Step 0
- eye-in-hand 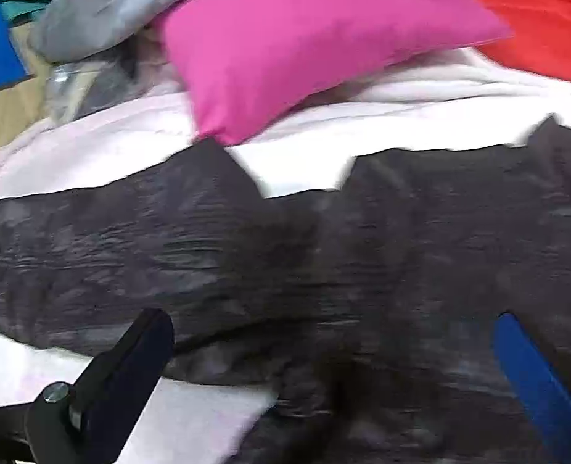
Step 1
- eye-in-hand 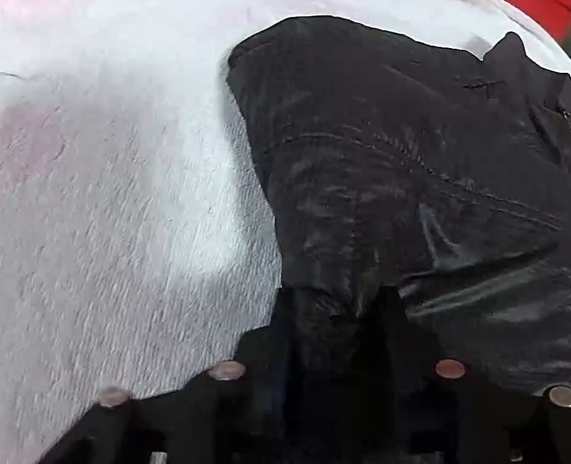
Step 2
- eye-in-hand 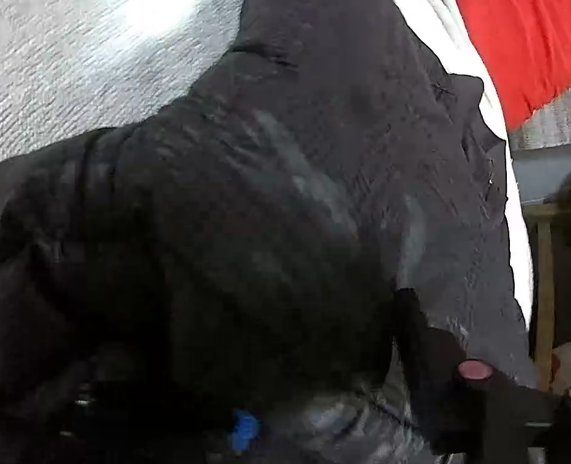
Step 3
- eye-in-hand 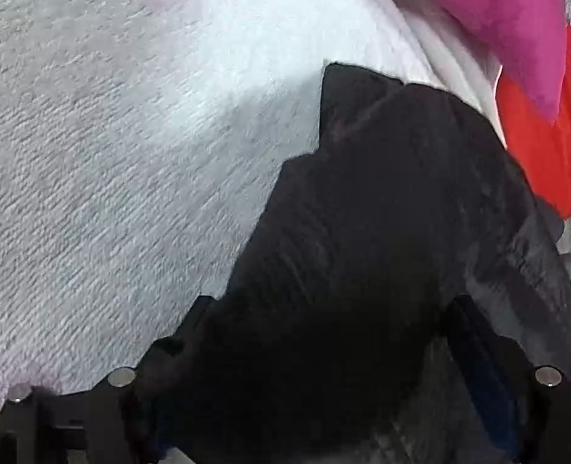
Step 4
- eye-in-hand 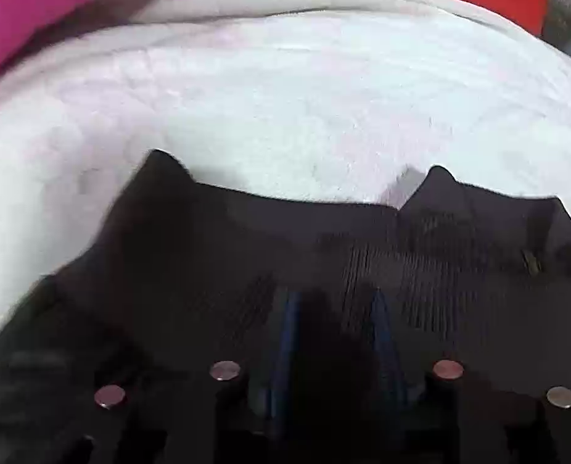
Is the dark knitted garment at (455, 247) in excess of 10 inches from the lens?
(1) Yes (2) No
(2)
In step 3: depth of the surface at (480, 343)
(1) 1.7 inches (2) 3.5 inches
(2)
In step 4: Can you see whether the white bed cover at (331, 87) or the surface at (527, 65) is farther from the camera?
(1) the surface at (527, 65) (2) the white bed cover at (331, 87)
(1)
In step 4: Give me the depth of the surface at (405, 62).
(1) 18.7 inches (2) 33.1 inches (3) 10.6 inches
(3)
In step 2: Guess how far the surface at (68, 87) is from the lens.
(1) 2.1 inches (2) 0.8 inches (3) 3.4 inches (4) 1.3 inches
(3)
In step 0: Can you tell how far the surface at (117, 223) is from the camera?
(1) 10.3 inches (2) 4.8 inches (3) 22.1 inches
(1)
